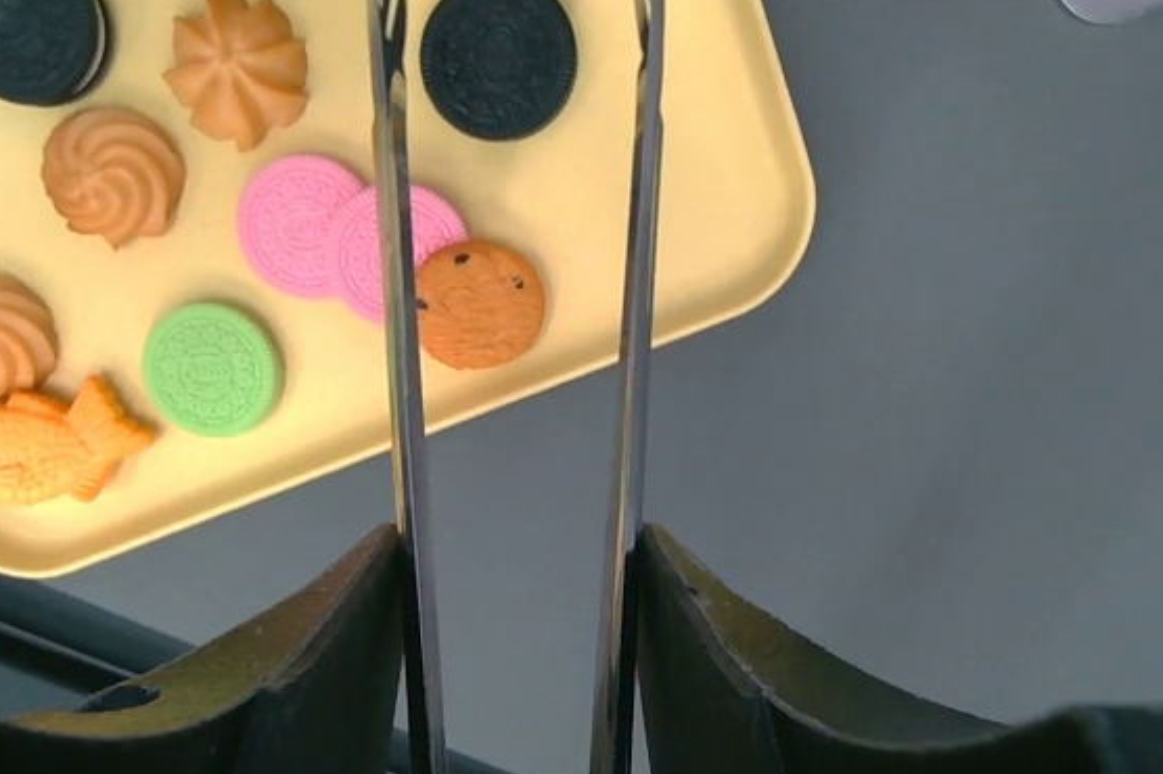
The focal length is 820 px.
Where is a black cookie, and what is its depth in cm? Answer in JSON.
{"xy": [500, 55], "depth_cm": 23.5}
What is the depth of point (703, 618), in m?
0.098
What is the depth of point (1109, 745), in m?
0.033
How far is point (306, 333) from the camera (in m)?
0.266
